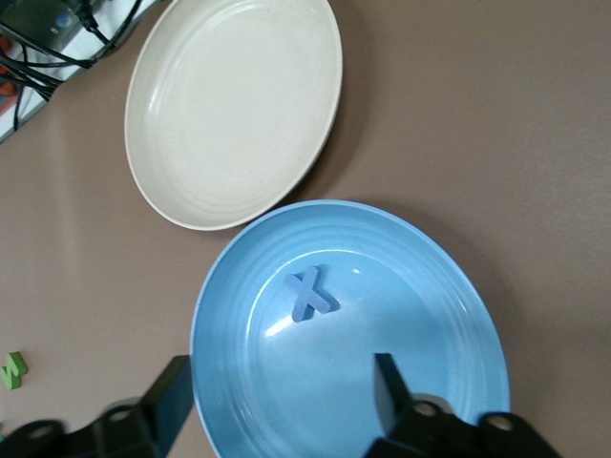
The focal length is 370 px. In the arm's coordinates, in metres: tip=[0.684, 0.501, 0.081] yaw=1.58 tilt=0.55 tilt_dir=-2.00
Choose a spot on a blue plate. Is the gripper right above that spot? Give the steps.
Blue plate: pixel (327, 283)
Spot straight below the gripper: (347, 337)
Offset right in the image ≈ -0.013 m
Offset up in the image ≈ 0.032 m
Image right, in the arm's axes = (cos(yaw), sin(yaw)) = (cos(1.58), sin(1.58)) = (-0.009, 1.000)
Image up, in the arm's axes = (-sin(yaw), cos(yaw)) = (-1.000, -0.009)
Move = offset right × image right + offset up × image up = -0.013 × (-0.009, 1.000) + 0.032 × (-1.000, -0.009) = (-0.032, -0.013) m
Target = tip + move = (0.684, 0.501) + (-0.032, -0.013) = (0.652, 0.488) m
Distance to move = √((-0.032)² + (-0.013)²) = 0.035 m
Lined up (within 0.02 m)? 0.035 ≥ 0.02, so no
